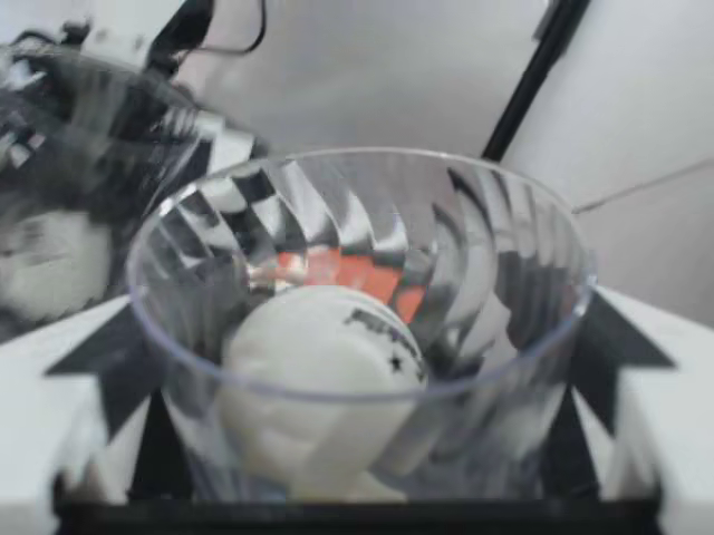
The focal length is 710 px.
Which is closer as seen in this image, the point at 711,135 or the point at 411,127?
the point at 711,135

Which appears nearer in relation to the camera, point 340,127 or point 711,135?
point 711,135

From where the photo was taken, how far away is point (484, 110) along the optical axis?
924 millimetres

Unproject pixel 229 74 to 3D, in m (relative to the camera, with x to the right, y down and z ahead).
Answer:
(-0.165, -0.271, 0.942)

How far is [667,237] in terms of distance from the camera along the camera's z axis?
763mm

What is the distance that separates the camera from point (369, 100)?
3.056ft

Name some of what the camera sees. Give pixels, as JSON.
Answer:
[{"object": "glass", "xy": [368, 224]}, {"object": "ball", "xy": [318, 347]}]

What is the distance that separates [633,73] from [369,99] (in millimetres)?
325

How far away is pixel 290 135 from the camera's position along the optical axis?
97.6cm

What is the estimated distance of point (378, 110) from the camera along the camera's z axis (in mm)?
936

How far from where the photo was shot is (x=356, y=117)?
0.946m

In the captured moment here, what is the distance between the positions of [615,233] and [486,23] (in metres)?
0.303

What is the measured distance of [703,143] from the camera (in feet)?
2.311

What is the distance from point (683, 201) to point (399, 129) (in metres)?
0.369

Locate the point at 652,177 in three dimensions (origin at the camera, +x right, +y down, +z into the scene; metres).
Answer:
(0.315, -0.106, 0.751)

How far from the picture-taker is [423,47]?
888mm

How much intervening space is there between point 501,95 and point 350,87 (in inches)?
7.64
